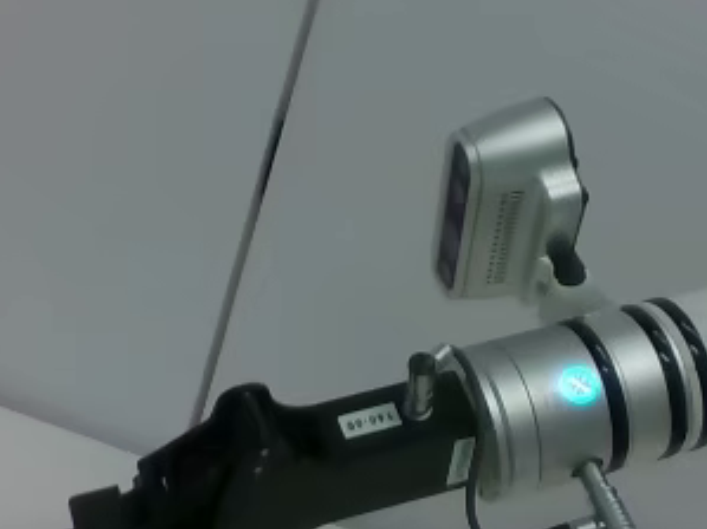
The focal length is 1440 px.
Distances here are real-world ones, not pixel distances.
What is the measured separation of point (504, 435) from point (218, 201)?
0.34 m

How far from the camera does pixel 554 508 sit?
31.74 inches

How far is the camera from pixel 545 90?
0.79 m

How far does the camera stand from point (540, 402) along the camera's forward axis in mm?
530

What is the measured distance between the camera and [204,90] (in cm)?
81.6

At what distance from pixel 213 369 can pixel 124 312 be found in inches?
2.47

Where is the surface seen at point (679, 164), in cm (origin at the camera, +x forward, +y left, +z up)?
(78.5, -17.3, 5.3)

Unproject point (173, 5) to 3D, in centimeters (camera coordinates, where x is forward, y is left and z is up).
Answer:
(81.4, 10.2, 14.7)

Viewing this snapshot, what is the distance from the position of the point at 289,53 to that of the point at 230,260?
0.12 meters

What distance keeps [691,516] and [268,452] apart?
14.28 inches

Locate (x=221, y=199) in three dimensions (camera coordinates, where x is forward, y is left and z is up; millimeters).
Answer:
(821, 76, 37)

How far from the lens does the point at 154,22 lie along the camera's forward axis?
81.7 centimetres

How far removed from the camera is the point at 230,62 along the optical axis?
0.81 meters

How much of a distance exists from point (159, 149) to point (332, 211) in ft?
0.35

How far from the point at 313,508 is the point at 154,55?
0.37 meters

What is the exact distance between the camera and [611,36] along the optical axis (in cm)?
78.4

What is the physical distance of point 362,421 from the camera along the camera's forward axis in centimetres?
53.1

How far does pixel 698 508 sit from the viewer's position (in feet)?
2.62
